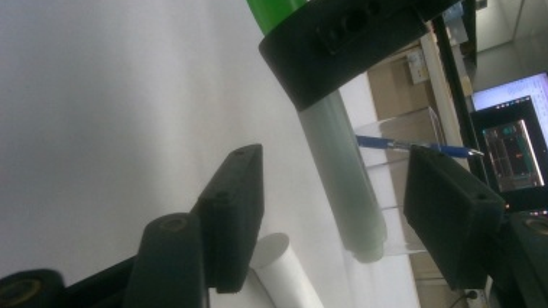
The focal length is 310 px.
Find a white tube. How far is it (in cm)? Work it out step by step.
Location: (275, 263)
Edges: (268, 292), (305, 273)
Apparent span = √((305 - 268)² + (292 - 273)²) = 42 px
Physical span ≈ 2.3 cm
Distance from the camera = focal length · physical span / apparent span = 310 · 2.3 / 42 = 17.0 cm
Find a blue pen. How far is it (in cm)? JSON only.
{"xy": [366, 142], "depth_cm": 30.9}
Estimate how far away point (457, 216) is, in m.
0.075
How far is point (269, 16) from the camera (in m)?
0.080
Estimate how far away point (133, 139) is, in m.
0.136
